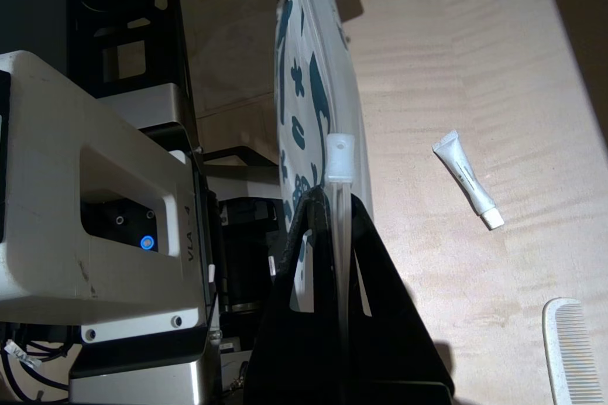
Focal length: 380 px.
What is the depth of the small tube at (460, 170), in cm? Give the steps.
Actual span ≈ 7.3 cm
Endpoints: (443, 137), (492, 230)
Apparent span = √((492 - 443)² + (230 - 137)²) = 105 px
Distance = focal length · actual span / apparent span = 380 · 7.3 / 105 = 26.4 cm
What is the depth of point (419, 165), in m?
0.277
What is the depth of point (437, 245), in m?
0.262
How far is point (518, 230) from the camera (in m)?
0.254
